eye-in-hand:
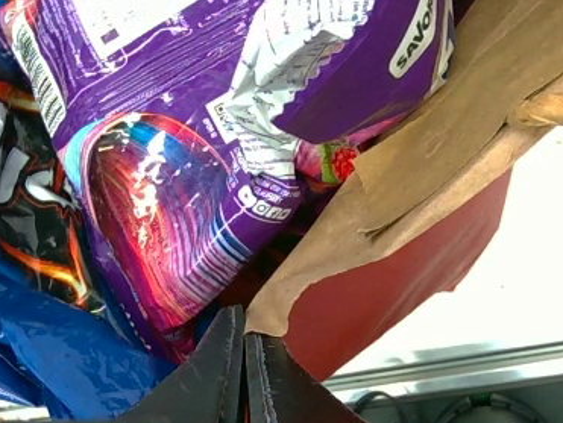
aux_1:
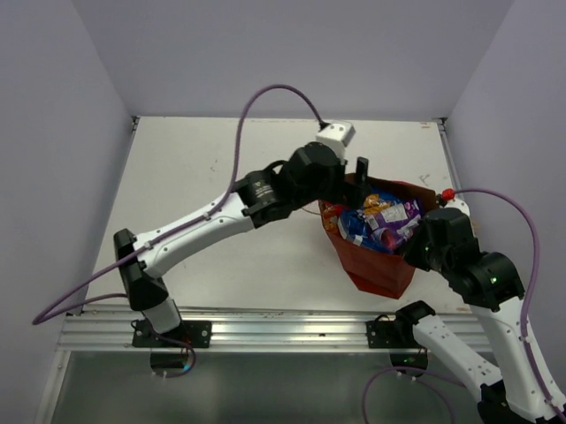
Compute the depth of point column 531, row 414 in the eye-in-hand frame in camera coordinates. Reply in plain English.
About 13.3 in from the camera.
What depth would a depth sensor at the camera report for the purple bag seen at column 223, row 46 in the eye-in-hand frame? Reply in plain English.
Estimated at 5.6 in.
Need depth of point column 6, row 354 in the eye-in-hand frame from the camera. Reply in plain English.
About 5.9 in.
